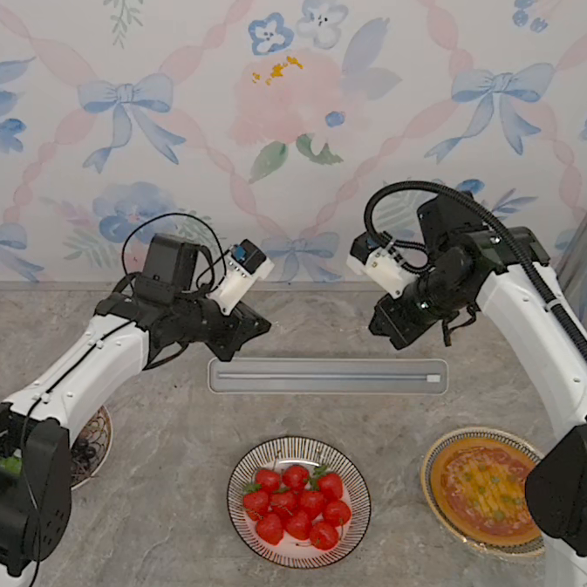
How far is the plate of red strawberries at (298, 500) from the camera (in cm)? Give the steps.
Real size ~ 20.2 cm
Endpoints: (250, 549), (346, 452)
Size in the image = sqrt((346 - 250)**2 + (549 - 452)**2) = 136 px
Focal length ~ 650 px
Depth = focal length * real size / size in the image = 650 * 20.2 / 136 = 96.5 cm
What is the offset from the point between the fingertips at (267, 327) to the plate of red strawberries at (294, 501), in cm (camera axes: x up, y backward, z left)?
-24.7, -0.7, -3.9
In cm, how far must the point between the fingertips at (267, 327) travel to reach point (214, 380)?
11.7
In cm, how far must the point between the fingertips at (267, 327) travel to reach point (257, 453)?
19.6
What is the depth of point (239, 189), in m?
1.11
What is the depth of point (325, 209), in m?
1.14
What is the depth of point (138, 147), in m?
1.05
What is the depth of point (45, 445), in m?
0.53
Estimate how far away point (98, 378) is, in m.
0.62
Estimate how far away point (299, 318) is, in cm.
119.4
